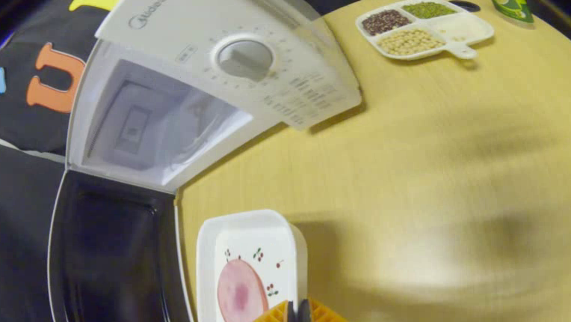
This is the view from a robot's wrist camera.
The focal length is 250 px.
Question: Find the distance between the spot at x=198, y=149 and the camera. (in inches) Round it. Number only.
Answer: 14

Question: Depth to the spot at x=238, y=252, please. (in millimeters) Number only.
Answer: 197

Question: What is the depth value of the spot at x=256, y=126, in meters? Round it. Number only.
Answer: 0.29

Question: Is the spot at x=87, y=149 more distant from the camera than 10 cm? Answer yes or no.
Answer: Yes

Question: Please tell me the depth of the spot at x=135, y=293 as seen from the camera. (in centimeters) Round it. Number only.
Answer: 27

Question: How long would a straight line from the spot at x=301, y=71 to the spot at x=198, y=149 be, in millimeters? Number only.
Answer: 230

